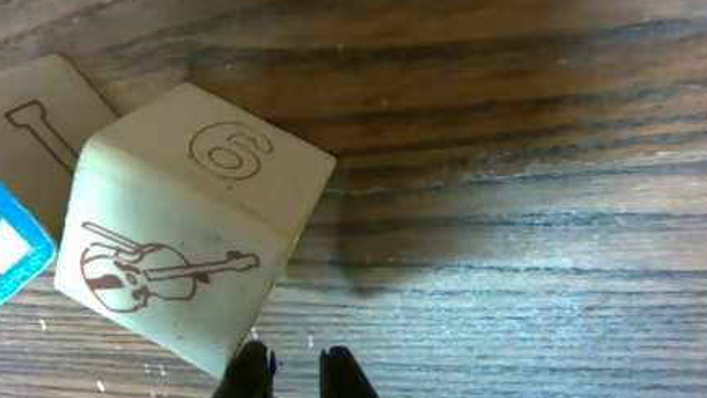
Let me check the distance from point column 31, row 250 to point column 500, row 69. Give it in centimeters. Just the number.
7.7
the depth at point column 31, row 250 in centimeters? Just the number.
7.7
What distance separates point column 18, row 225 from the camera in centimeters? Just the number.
7.5
